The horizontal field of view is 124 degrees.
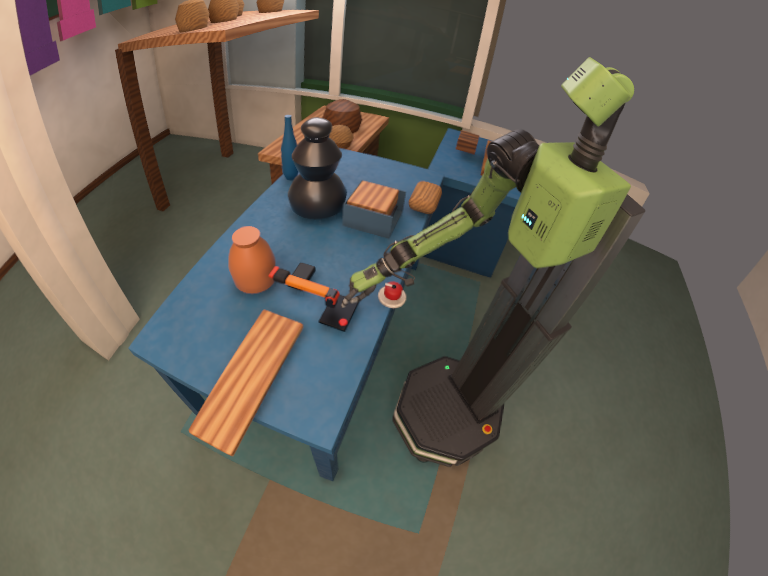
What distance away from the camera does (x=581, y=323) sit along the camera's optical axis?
2323 mm

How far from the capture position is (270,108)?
10.260ft

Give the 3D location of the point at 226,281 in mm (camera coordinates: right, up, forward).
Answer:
(-614, 25, 1292)

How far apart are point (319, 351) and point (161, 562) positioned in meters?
1.373

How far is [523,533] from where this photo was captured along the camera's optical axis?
1382 millimetres

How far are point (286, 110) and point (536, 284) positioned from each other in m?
3.067

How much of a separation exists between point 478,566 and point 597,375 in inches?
56.82

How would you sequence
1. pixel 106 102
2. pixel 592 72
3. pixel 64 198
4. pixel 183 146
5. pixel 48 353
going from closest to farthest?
pixel 592 72 → pixel 64 198 → pixel 48 353 → pixel 106 102 → pixel 183 146

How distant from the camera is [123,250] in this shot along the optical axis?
2.330 m

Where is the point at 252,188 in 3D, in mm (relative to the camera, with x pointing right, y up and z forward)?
(-1187, 898, 2972)

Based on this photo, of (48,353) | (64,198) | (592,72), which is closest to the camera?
(592,72)

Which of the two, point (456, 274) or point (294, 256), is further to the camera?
point (456, 274)

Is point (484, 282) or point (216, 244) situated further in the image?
point (484, 282)

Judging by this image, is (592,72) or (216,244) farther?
(216,244)

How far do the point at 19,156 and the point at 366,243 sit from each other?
1629 mm

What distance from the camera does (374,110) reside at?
9.808 feet

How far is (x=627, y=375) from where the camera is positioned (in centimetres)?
204.9

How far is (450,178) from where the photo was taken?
203.2cm

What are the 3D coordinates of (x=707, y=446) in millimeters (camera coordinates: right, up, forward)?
(2392, -1172, 1658)

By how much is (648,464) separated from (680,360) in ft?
3.546

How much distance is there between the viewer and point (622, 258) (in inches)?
114.92

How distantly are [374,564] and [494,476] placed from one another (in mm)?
745

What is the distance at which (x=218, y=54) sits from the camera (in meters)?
2.509
